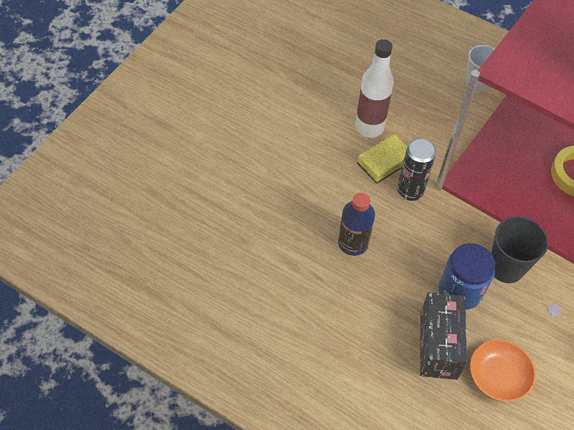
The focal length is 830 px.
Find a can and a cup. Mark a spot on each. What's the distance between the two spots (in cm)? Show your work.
Can: at (416, 169), depth ≈ 149.0 cm
Cup: at (518, 246), depth ≈ 149.7 cm
Gap across the image ≈ 23.2 cm
Depth gap = 149.7 - 149.0 = 0.7 cm
Total distance = sqrt(gap across the image^2 + depth gap^2) = sqrt(23.2^2 + 0.7^2) = 23.2 cm
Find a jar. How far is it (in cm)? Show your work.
Position in the image: (468, 274)
Edges: (457, 294), (482, 245)
Size in the image = sqrt((482 - 457)^2 + (294 - 245)^2) = 55 px
True size ≈ 9.3 cm
Distance from the camera = focal length * true size / size in the image = 830 * 9.3 / 55 = 140.3 cm
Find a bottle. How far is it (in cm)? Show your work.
Position in the image: (356, 225)
Edges: (341, 221), (371, 227)
Size in the image = sqrt((371 - 341)^2 + (227 - 221)^2) = 31 px
True size ≈ 5.4 cm
Distance from the camera = focal length * true size / size in the image = 830 * 5.4 / 31 = 144.6 cm
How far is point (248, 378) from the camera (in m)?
1.381
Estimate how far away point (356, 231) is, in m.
1.440
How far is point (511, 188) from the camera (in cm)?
158.7
